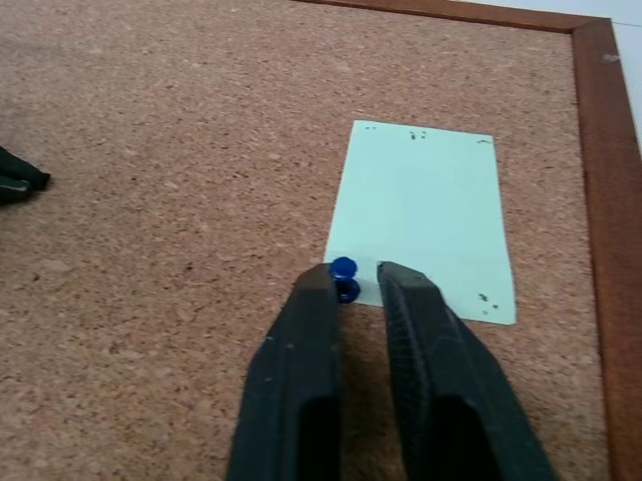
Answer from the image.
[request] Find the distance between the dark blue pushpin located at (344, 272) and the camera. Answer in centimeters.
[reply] About 9.4 centimeters
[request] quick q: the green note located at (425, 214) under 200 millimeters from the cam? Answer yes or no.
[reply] Yes
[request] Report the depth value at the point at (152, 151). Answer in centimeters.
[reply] About 14.0 centimeters
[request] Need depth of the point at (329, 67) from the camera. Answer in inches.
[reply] About 6.8 inches
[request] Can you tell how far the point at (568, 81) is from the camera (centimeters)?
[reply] About 16.4 centimeters
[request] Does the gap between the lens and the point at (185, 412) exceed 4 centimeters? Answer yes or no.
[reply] Yes
